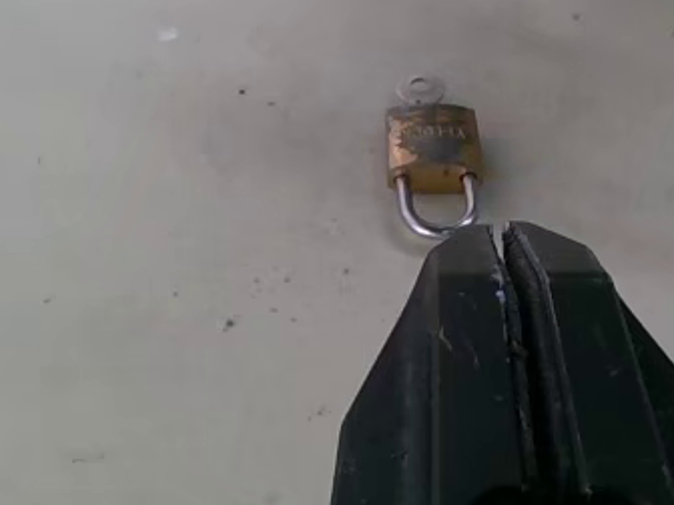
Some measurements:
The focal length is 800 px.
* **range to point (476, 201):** 19 centimeters
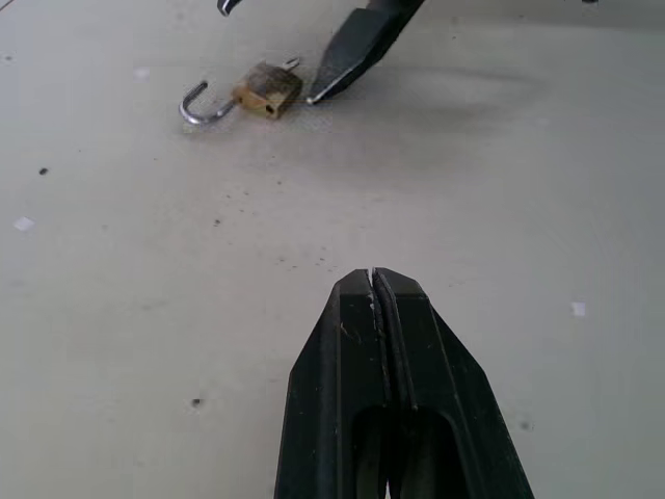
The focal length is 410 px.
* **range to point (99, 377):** 11 centimeters
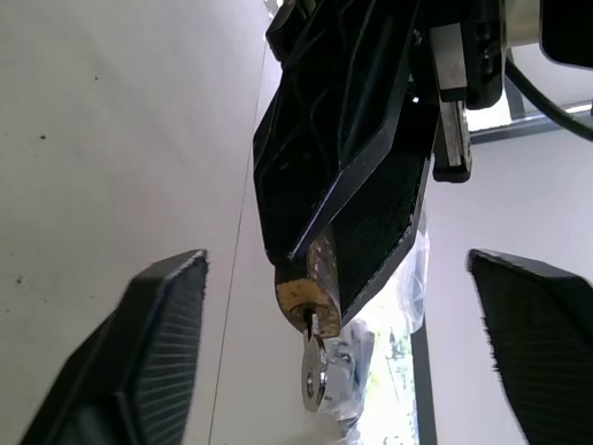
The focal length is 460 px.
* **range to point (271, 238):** 8 centimeters
